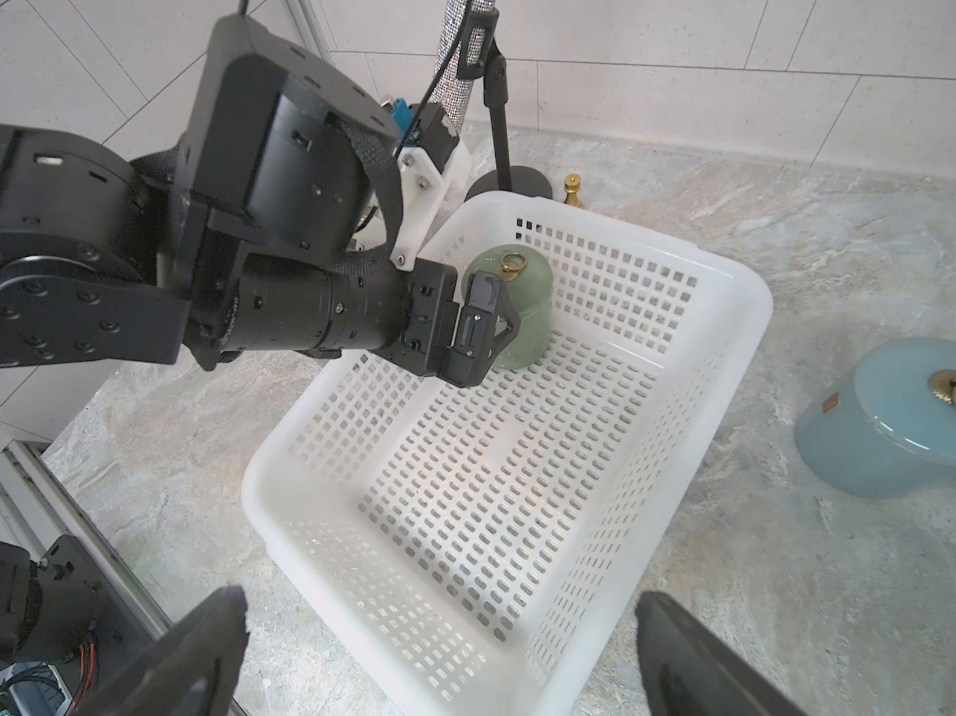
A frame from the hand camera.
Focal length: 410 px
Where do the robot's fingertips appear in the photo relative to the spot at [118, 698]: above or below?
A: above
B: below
A
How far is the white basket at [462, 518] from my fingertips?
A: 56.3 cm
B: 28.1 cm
B
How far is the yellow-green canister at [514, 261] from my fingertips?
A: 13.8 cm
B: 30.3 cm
B
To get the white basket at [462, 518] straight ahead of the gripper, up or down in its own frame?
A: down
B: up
A
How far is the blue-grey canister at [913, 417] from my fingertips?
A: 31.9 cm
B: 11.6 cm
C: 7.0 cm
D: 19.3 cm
A
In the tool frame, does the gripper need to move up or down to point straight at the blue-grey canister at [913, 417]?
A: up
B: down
B
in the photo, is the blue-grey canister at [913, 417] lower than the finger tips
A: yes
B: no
B
